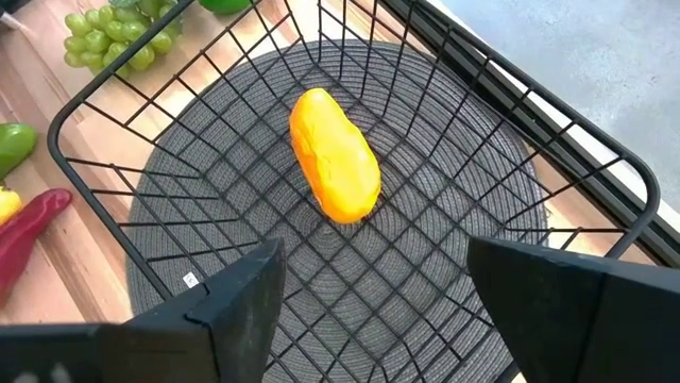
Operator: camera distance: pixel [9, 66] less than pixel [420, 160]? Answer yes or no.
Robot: No.
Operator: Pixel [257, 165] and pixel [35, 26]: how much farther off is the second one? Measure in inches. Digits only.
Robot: 2
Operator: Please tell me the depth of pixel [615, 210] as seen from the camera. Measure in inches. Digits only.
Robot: 11
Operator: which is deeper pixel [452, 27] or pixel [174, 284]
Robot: pixel [174, 284]
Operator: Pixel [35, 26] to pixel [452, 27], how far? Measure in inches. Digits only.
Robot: 18
